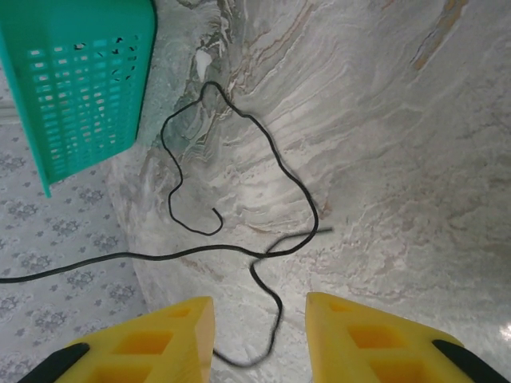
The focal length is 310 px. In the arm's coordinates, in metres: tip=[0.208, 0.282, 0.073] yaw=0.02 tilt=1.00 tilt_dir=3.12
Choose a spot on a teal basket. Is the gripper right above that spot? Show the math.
Teal basket: at (76, 80)
Spot straight below the gripper: (381, 250)
Error right in the picture: about -0.218 m
Error up in the picture: about 0.058 m
Picture right, in the arm's axes = (cos(yaw), sin(yaw)) = (cos(0.02), sin(0.02)) = (1.000, 0.020)
Picture up, in the arm's axes = (-sin(yaw), cos(yaw)) = (-0.020, 1.000)
Move = error right * picture right + error up * picture up = -0.218 * (1.000, 0.020) + 0.058 * (-0.020, 1.000) = (-0.219, 0.054) m
Goal = tip + move = (0.208, 0.282) + (-0.219, 0.054) = (-0.011, 0.336) m
Distance to move = sqrt((-0.219)^2 + 0.054^2) = 0.226 m
Lined up (within 0.02 m)? 0.226 >= 0.02, so no
